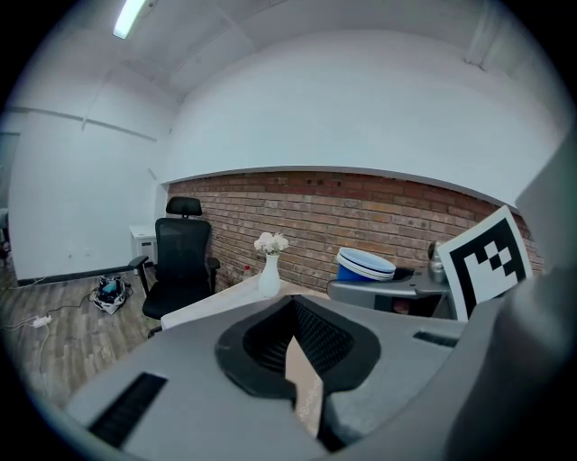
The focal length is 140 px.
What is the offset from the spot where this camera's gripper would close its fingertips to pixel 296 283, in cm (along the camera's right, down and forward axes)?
(3.8, 32.6, 80.2)

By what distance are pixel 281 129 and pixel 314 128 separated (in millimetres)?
222

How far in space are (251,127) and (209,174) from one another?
0.567 m

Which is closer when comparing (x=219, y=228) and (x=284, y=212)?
(x=284, y=212)

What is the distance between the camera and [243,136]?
0.904 metres

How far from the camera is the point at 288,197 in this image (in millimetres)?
927

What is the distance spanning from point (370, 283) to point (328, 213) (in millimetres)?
735

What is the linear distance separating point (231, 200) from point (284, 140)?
68.5 centimetres

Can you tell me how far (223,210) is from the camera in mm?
1188

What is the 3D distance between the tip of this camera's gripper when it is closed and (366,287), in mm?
65

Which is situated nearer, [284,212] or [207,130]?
[284,212]

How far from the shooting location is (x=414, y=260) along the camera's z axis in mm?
620

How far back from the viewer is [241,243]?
3.611 ft

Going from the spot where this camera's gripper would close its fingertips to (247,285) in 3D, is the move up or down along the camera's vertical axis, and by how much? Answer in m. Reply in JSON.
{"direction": "down", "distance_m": 0.242}

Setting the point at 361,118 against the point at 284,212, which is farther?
the point at 284,212

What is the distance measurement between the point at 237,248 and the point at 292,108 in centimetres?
115.0

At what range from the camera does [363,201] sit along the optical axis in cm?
73.8

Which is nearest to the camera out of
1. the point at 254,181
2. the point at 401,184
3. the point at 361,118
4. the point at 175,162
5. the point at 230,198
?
the point at 361,118

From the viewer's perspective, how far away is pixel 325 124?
2.193 ft

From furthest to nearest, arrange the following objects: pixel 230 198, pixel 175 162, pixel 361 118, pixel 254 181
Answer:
pixel 175 162, pixel 230 198, pixel 254 181, pixel 361 118

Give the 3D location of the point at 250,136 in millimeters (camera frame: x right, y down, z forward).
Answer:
(-294, -692, 880)

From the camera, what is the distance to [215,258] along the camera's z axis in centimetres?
99.6

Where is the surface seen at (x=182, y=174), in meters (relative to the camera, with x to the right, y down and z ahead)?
(-1.241, -0.638, 1.279)

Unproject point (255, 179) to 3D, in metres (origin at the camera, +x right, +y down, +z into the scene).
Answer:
(-0.271, -0.395, 1.034)

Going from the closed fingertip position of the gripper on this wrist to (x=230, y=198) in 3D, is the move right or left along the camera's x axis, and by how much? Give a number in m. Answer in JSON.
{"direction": "left", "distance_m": 0.538}

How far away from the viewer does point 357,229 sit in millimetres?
756

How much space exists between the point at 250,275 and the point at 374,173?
3.291 feet
